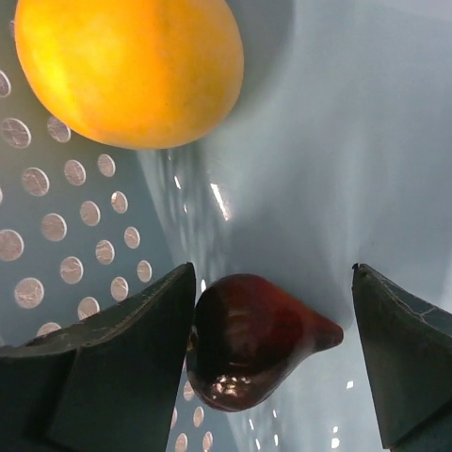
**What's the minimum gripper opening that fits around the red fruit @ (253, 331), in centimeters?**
about 4.8 cm

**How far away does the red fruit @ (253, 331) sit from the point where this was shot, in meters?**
about 0.126 m

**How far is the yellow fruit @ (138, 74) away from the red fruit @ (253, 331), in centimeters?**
about 8.6 cm

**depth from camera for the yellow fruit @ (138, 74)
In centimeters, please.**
about 9.3 cm

